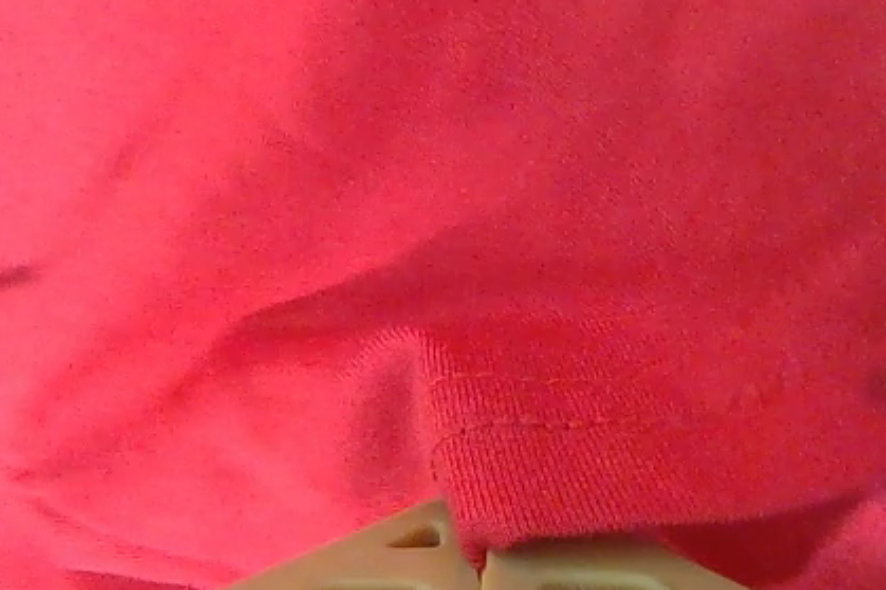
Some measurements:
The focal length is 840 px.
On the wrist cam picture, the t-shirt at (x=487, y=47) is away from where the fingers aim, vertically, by 4.7 cm up.
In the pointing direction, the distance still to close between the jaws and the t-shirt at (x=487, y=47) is 3.3 cm.
